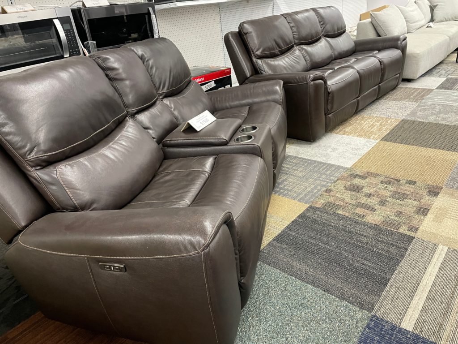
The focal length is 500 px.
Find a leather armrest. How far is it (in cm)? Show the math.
Pixel: (128, 232)
Edge pixels: (18, 240), (234, 227)
Apparent size = sqrt((234 - 18)^2 + (240 - 227)^2) = 216 px
True size ≈ 75.1 cm
Depth = focal length * true size / apparent size = 500 * 75.1 / 216 = 173.8 cm
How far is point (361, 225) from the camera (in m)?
2.484
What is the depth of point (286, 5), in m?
5.401
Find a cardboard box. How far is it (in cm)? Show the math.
Pixel: (211, 77)
Edge pixels: (191, 74), (231, 80)
Apparent size = sqrt((231 - 191)^2 + (80 - 74)^2) = 40 px
True size ≈ 33.8 cm
Depth = focal length * true size / apparent size = 500 * 33.8 / 40 = 422.5 cm
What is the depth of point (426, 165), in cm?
294.1
